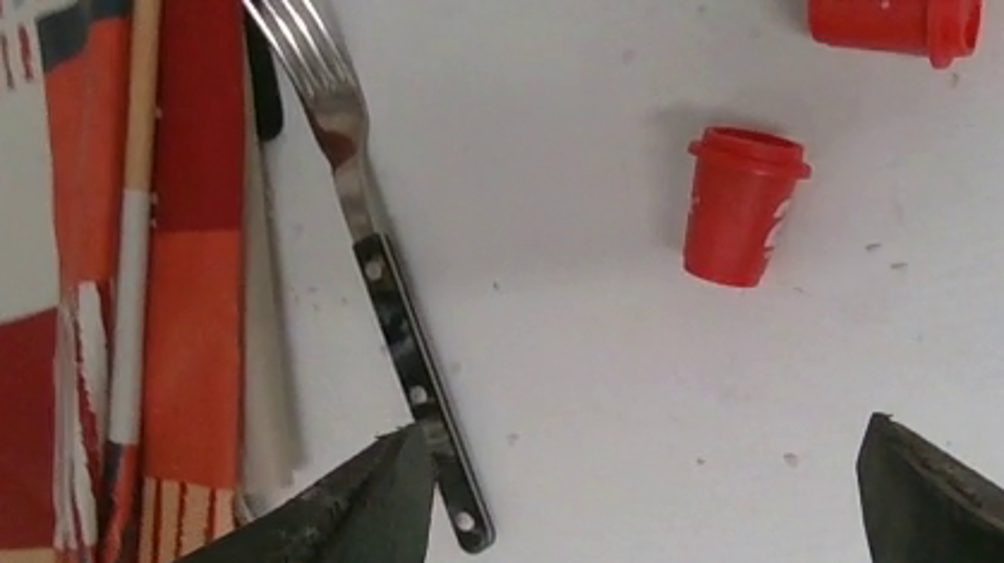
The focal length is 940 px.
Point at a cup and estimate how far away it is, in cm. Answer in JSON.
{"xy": [909, 1], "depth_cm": 25.3}
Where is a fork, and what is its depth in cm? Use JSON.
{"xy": [303, 37], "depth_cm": 34.7}
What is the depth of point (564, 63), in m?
0.318
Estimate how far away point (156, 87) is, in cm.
34.5
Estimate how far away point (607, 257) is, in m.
0.313
